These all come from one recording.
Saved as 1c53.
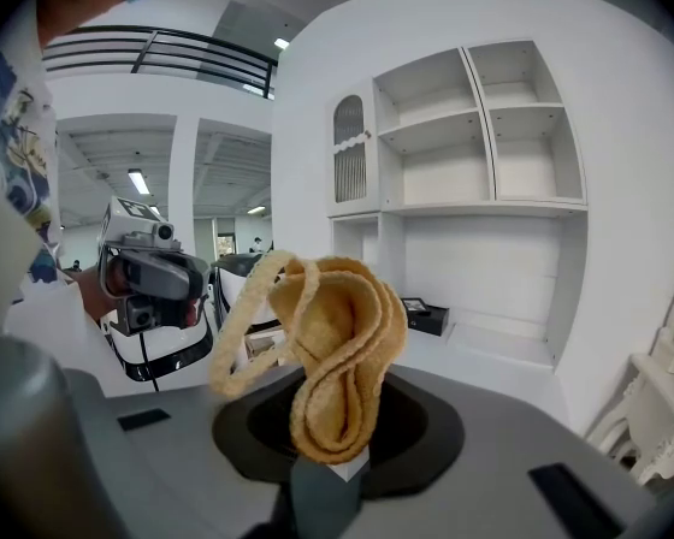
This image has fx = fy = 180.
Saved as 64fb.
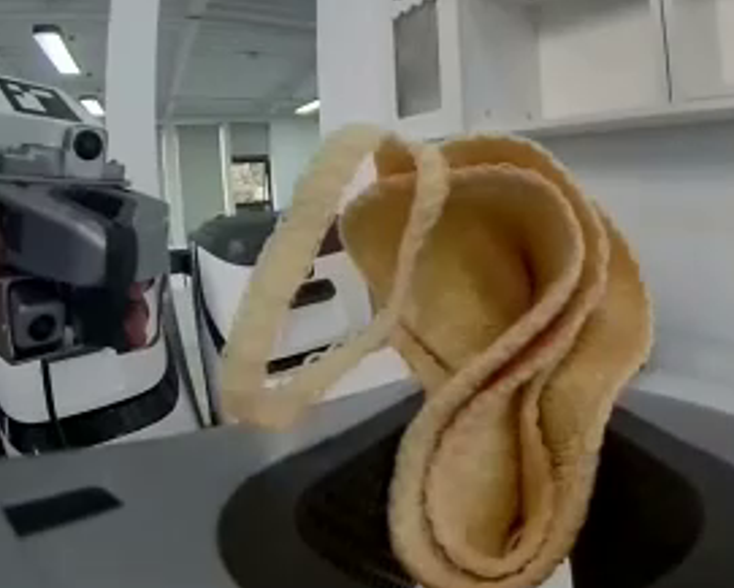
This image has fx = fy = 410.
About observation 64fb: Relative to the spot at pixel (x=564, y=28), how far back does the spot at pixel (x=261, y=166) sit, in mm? approximately 4553 mm
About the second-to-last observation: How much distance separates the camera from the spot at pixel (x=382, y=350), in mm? approximately 74 mm
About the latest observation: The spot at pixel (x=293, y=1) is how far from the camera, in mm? approximately 2324 mm
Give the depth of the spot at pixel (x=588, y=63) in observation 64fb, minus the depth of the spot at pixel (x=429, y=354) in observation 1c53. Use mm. 89 mm
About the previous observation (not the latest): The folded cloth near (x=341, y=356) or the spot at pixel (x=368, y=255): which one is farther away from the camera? the spot at pixel (x=368, y=255)
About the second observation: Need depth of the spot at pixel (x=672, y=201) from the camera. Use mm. approximately 599 mm
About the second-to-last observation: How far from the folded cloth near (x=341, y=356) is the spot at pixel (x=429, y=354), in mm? approximately 648 mm
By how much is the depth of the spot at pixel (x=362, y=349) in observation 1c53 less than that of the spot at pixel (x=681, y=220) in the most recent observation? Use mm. 524 mm
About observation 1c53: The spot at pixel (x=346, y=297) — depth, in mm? approximately 82 mm
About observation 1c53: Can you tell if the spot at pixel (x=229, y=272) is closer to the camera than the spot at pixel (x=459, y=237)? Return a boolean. false
